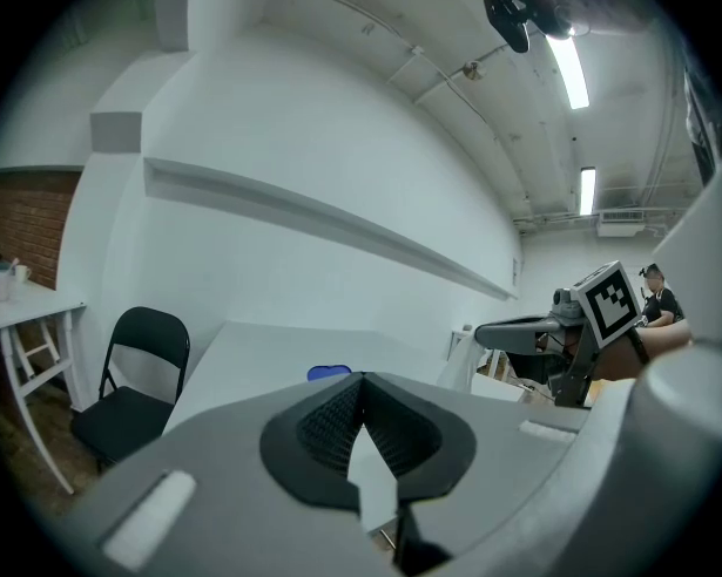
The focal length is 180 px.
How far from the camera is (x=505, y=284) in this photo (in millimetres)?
2488

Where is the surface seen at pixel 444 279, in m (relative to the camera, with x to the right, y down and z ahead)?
(0.852, -0.089, 1.706)

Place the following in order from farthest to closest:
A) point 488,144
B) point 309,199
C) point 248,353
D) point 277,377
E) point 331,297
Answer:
point 488,144
point 331,297
point 309,199
point 248,353
point 277,377

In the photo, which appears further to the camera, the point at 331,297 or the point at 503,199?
the point at 503,199

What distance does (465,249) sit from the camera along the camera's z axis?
5.449ft

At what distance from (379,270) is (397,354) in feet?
2.113

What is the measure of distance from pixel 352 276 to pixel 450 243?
100.0 centimetres

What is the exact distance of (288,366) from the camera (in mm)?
513

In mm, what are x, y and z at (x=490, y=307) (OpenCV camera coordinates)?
(2048, 313, 2435)

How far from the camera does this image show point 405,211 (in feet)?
3.919

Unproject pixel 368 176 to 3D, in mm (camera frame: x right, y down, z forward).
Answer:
(44, -716, 1015)

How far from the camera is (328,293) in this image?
109.0 cm

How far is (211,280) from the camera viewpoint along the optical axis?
74.7cm

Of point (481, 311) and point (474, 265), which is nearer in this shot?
point (474, 265)

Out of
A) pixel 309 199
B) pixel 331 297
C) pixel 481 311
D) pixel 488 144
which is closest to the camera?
pixel 309 199

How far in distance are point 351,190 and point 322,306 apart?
72.5cm

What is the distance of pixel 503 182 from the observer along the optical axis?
79.69 inches

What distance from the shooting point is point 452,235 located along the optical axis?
5.001 feet

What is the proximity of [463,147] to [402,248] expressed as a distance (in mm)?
1785

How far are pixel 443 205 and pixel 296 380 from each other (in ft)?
5.581

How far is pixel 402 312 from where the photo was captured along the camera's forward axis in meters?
1.426

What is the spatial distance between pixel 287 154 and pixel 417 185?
98.5 cm

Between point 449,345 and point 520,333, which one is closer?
point 520,333
